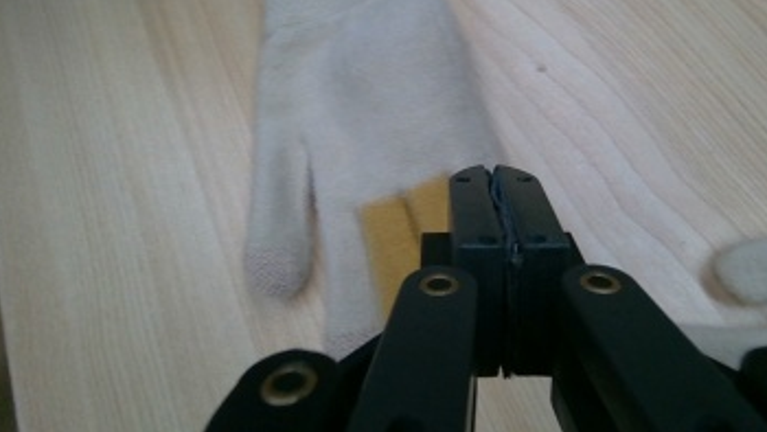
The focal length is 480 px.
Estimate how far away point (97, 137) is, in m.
0.205
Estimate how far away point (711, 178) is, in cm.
18.8
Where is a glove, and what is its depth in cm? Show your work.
Pixel: (373, 123)
Edge pixels: (258, 132), (498, 151)
Apparent size = sqrt((498 - 258)^2 + (151 - 132)^2) = 241 px
Real size: about 10.2 cm
Depth = focal length * real size / apparent size = 480 * 10.2 / 241 = 20.3 cm
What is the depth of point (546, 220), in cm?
8.0
